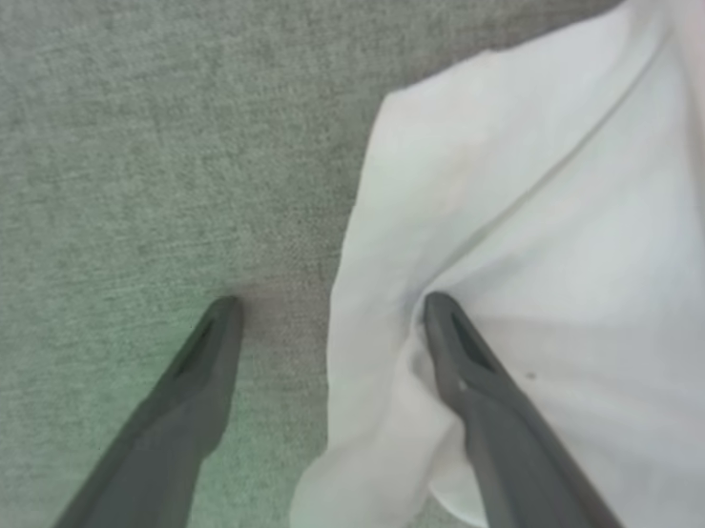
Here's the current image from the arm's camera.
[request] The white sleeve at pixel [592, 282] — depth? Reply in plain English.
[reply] From where the picture was taken, the white sleeve at pixel [592, 282] is about 0.095 m away.
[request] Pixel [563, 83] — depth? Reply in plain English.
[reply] From where the picture was taken, pixel [563, 83] is about 0.080 m away.
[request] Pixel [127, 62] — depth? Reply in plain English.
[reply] From where the picture was taken, pixel [127, 62] is about 0.082 m away.
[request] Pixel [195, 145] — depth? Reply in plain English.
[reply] From where the picture was taken, pixel [195, 145] is about 0.086 m away.
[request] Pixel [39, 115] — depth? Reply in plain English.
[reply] From where the picture was taken, pixel [39, 115] is about 0.085 m away.
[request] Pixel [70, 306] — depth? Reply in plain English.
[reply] From where the picture was taken, pixel [70, 306] is about 0.099 m away.
